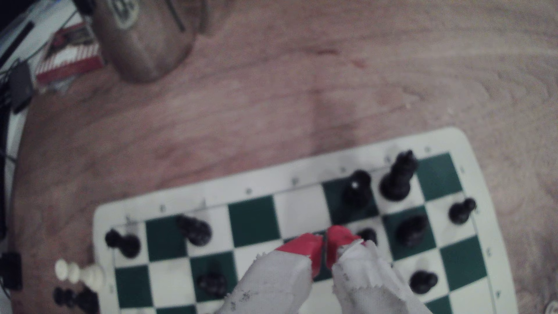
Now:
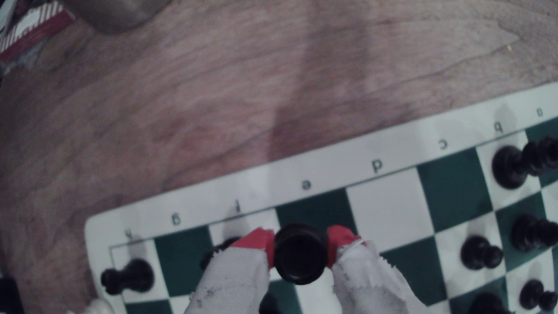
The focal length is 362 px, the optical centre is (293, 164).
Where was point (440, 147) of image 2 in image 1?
[340, 172]
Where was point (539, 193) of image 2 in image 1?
[422, 206]
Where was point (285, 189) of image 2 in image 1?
[235, 193]
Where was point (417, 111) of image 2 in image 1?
[326, 149]
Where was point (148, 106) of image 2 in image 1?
[153, 136]
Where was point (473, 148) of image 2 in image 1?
[365, 173]
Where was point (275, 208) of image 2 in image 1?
[227, 205]
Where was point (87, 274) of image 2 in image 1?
[89, 247]
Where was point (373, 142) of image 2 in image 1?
[294, 167]
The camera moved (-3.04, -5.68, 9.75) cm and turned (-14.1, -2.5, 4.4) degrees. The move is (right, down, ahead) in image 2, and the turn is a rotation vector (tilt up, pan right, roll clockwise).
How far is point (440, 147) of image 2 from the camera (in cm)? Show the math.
Match in image 1: (340, 172)
Lens distortion: too large to triangulate
Estimated depth ≈ 17.5 cm
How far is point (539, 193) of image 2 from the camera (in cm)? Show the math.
Match in image 1: (422, 206)
Lens distortion: too large to triangulate
Estimated depth ≈ 15.9 cm
